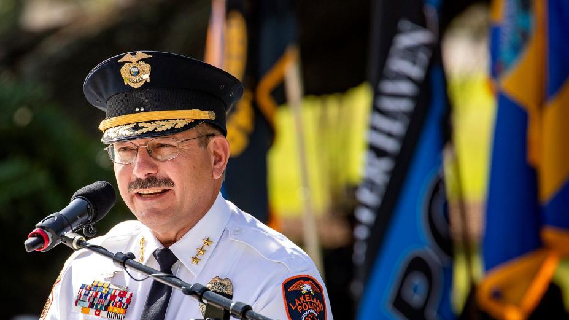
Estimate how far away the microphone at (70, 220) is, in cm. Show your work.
Opposite edges: (27, 252), (111, 184)
Real span across the line of sight ≈ 25.4 cm
Apparent span = √((111 - 27)² + (252 - 184)²) = 108 px
Focal length ≈ 1960 px
Depth = focal length · real span / apparent span = 1960 · 25.4 / 108 = 461.0 cm
